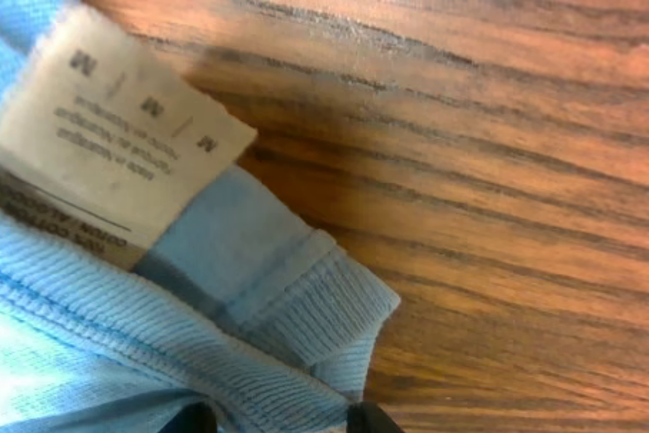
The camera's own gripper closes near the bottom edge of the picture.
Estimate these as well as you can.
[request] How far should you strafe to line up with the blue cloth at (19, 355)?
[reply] 5.3 centimeters left.
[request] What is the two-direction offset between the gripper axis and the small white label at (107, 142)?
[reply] 3.1 centimeters left; 5.5 centimeters up.
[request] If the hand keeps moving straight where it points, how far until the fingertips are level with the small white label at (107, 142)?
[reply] 1.2 centimeters.
